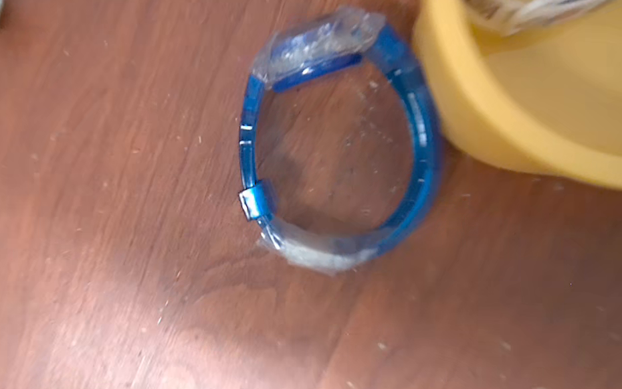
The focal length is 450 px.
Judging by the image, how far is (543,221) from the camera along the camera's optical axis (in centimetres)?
18.8

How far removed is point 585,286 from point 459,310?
0.040 m

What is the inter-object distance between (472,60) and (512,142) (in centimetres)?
2.0

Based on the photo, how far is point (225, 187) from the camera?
183 mm

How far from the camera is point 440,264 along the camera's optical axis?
0.607 feet

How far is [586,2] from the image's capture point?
0.615 ft

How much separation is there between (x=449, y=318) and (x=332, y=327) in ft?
0.137

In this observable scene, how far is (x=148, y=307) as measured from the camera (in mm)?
178

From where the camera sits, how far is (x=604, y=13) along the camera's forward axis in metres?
0.193

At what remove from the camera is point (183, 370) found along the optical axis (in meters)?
0.176

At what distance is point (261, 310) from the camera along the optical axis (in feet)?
0.592

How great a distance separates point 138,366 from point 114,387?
0.58 inches

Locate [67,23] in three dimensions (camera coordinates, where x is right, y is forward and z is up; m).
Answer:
(-0.105, 0.187, 0.070)

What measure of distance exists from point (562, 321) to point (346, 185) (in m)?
0.087

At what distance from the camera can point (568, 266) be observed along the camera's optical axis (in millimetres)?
187

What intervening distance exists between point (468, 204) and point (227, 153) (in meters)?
0.091

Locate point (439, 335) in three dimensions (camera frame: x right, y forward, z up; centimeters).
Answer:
(4.6, 18.3, -5.0)

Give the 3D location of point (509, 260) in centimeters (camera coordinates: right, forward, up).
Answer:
(6.8, 18.7, -2.4)
